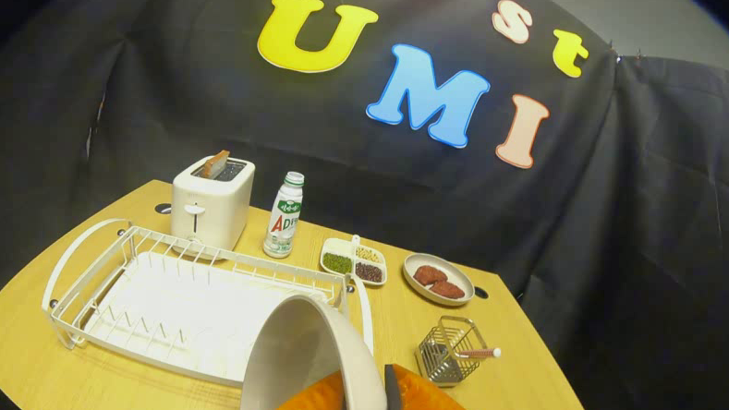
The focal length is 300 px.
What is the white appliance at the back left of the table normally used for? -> Toasting bread
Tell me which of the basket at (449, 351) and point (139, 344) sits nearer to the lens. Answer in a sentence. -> Pretty sure it's point (139, 344).
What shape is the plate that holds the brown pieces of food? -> The plate is round.
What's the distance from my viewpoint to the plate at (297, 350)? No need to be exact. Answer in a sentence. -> It's 192 mm away.
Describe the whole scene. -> A wooden table holds several kitchen items, including a toaster, a bottle, a white wire rack, a divided dish and a plate with brown food on it. A gripper with orange parts holds a pale, rounded object in the foreground. Behind the table hangs a dark cloth with large colourful letters on it.
